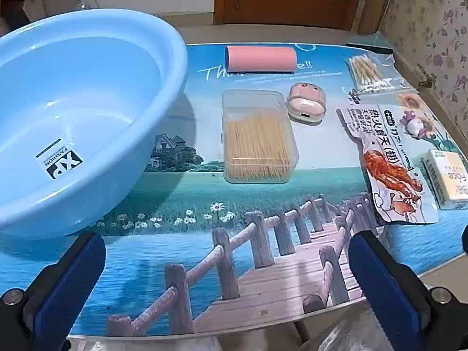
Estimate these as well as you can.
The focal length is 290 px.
Q1. If the snack packet at (401, 190) were turned to face the pink roll, would it be facing to the left or right in the photo?
A1. left

Q2. To bring the light blue basin at (37, 136) to the middle of the view, should the image content be dragged left or right?
A2. right

Q3. If a robot mixed up left and right and fetched what it thought was the right one of the pink roll and the snack packet at (401, 190) in this image, which would it bring, the pink roll or the snack packet at (401, 190)?
A3. the pink roll

Q4. If a radar at the camera scanned the scene, which of the snack packet at (401, 190) or the pink roll would give the shorter echo delay?
A4. the snack packet

